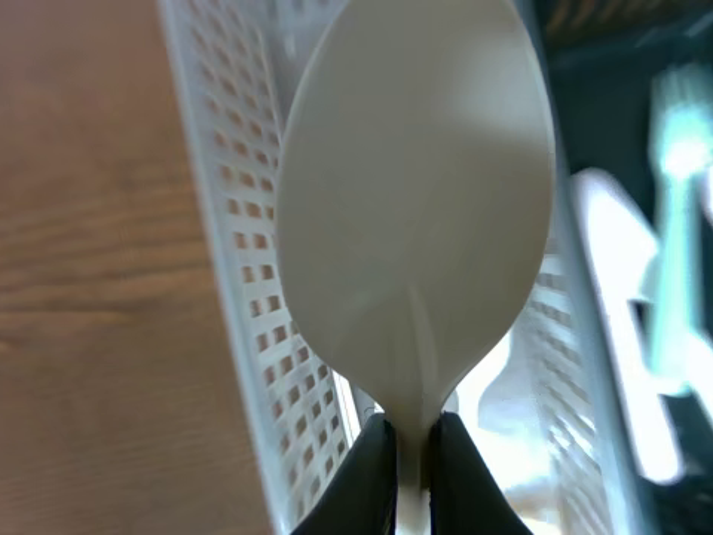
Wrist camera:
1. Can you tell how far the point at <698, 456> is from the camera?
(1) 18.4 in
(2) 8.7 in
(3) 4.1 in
(2)
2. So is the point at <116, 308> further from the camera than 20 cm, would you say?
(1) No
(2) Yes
(2)
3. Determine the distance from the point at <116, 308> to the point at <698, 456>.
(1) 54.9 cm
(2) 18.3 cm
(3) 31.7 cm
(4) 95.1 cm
(3)
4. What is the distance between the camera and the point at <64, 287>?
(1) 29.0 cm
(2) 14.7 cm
(1)
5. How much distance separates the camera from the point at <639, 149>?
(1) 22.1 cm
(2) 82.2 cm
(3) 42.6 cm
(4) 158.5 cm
(1)
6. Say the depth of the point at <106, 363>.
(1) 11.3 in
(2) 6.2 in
(1)
